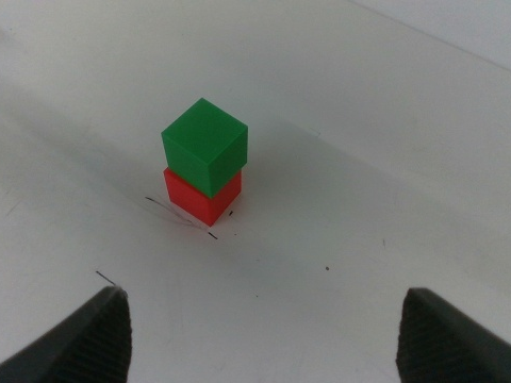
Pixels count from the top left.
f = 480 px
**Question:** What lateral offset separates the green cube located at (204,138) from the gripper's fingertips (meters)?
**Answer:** 0.035 meters to the left, more or less.

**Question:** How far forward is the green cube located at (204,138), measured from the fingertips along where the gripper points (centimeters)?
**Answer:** It's 26.4 centimeters.

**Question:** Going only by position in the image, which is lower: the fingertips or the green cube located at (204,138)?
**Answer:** In the image, the fingertips appear lower than the green cube located at (204,138).

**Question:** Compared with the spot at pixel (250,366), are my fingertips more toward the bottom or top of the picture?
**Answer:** The fingertips are nearer the top of the picture than the spot at pixel (250,366).

